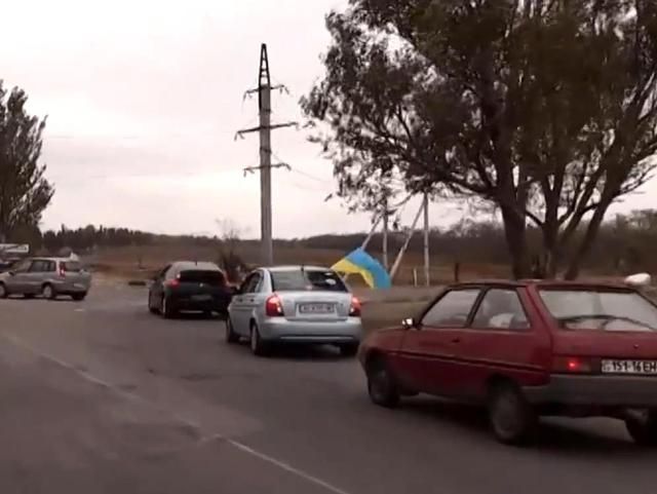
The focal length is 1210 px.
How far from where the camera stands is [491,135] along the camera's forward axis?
948 inches

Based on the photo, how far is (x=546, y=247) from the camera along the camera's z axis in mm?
25438

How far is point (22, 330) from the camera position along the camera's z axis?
84.2 ft

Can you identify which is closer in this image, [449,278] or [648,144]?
[648,144]

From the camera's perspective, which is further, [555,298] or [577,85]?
[577,85]

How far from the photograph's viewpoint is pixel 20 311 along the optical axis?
32.9 m

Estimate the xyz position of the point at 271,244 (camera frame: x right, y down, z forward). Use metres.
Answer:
(-1.89, -0.07, 40.25)

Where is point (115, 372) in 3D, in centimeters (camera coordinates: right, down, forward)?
(-298, 175, 1695)

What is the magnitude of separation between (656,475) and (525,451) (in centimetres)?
126

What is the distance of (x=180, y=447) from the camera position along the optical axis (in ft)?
34.0

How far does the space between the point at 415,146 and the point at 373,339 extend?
39.8 feet

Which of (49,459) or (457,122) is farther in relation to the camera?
(457,122)

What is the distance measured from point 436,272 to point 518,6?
4556cm

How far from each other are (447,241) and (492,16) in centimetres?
3698

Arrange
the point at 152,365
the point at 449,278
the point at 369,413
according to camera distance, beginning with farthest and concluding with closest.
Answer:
the point at 449,278 → the point at 152,365 → the point at 369,413

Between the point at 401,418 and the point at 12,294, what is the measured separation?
3347 cm

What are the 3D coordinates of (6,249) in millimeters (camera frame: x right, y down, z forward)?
(-18173, 116, 68438)

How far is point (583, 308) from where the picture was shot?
1053 centimetres

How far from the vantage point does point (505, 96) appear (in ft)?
77.4

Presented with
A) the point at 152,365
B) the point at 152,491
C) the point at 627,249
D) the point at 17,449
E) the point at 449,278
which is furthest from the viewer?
the point at 449,278

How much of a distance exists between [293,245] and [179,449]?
58.7m

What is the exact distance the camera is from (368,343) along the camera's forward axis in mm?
13352

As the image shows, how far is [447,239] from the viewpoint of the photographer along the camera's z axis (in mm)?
59406
